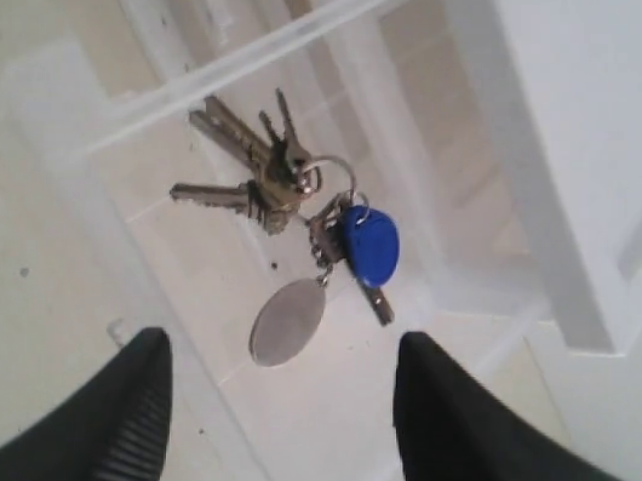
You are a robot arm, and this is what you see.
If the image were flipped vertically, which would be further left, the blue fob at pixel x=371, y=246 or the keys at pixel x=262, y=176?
the keys

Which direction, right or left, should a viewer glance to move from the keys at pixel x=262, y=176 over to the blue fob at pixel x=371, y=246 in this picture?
right

